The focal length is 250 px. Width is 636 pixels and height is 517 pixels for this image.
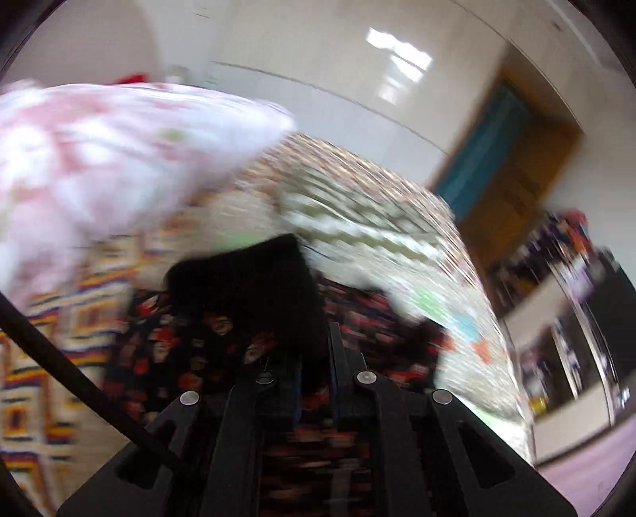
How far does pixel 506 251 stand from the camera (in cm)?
204.8

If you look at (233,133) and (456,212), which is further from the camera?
(456,212)

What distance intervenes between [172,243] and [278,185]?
0.39 meters

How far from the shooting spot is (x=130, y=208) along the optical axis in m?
0.28

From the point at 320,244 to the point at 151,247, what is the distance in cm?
33.0

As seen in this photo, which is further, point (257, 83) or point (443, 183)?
point (443, 183)

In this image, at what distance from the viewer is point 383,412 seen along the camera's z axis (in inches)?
2.35

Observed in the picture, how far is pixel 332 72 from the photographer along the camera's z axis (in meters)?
1.45

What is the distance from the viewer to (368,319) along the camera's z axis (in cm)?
41.0

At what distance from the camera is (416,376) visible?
1.045 ft

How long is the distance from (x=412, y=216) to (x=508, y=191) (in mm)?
2728

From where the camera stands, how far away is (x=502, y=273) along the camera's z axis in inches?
79.51

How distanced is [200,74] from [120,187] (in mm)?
2098

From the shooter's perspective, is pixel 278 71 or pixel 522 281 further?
pixel 522 281

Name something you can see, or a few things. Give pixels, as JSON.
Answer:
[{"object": "dress", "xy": [191, 342]}]

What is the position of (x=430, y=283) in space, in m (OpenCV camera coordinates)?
(0.306, 0.049, 0.606)

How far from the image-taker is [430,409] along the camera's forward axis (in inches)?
2.42

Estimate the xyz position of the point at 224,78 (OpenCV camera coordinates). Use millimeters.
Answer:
(-773, -1565, 1505)
